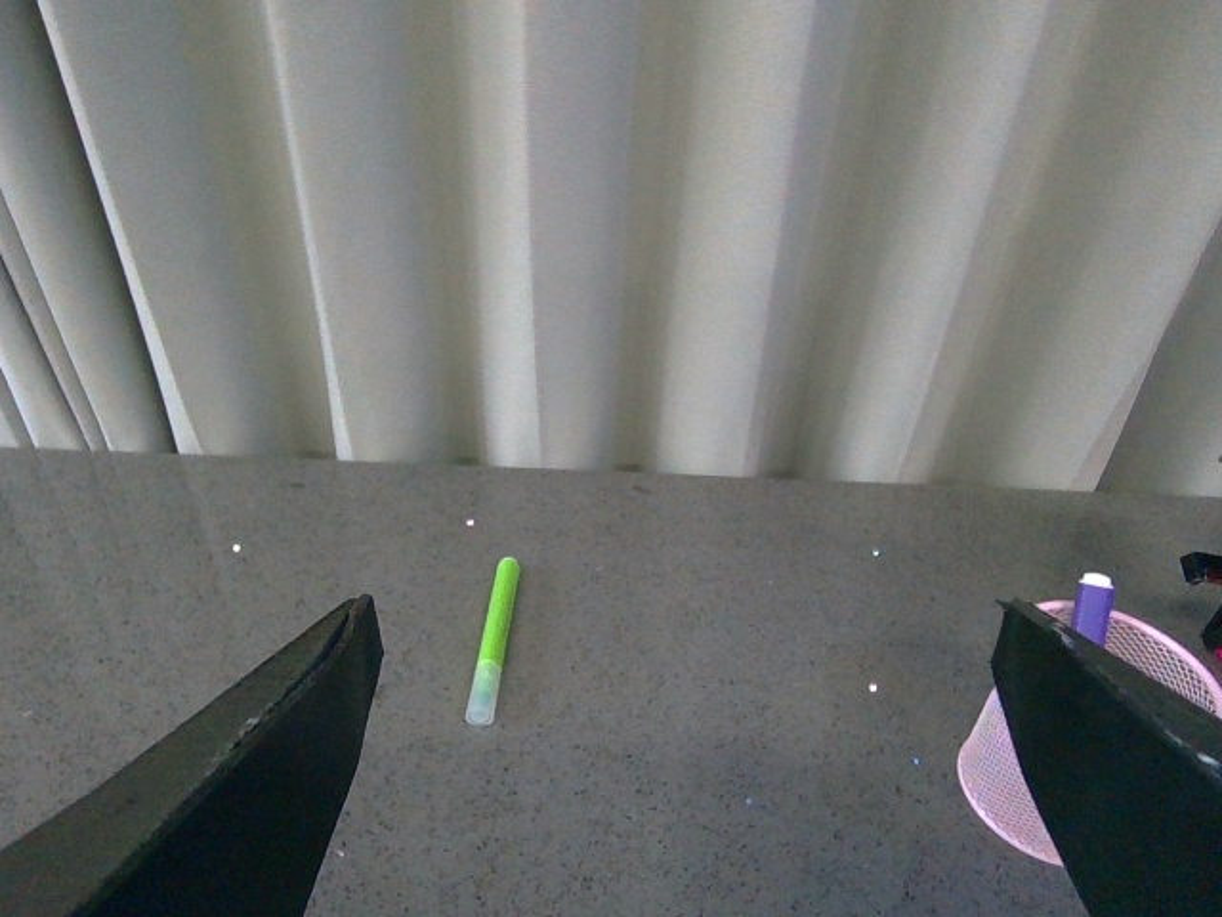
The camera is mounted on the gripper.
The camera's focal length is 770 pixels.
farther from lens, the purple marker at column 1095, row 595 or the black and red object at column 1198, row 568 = The black and red object.
